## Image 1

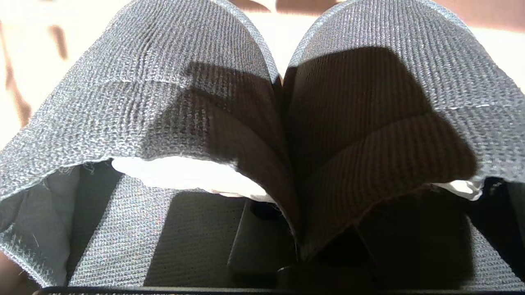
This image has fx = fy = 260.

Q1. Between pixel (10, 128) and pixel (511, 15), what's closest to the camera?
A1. Pixel (511, 15)

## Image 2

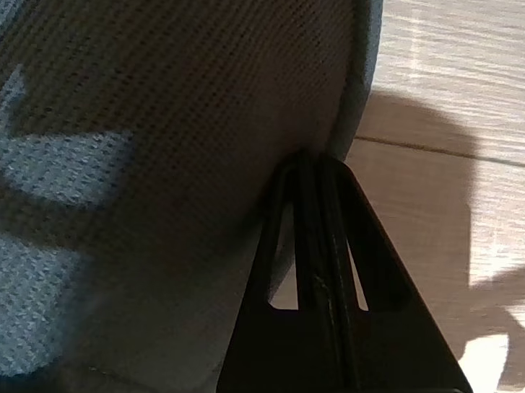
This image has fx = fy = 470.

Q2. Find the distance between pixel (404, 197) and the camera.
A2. 124 millimeters

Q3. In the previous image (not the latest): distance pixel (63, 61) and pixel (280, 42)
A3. 304 millimeters

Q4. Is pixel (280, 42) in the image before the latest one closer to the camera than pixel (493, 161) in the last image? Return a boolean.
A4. False

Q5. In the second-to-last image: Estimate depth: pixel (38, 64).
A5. 371 millimeters

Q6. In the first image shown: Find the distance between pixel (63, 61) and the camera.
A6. 366 millimeters

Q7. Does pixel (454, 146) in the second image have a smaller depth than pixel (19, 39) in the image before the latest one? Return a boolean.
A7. True

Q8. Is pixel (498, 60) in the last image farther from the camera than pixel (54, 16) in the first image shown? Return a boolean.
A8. False

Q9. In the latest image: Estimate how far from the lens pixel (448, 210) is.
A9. 125 millimeters

